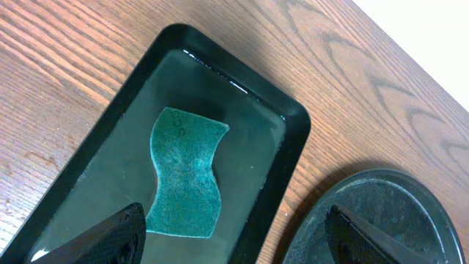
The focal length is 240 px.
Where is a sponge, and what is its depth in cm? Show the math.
Position in the image: (187, 134)
Endpoints: (179, 236), (191, 113)
Size in pixels = sqrt((191 - 179)**2 + (236 - 113)**2) = 124 px
True size ~ 11.3 cm
Depth = focal length * true size / size in pixels = 240 * 11.3 / 124 = 21.9 cm
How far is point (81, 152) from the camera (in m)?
0.198
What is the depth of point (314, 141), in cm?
32.1
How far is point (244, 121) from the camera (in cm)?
28.2
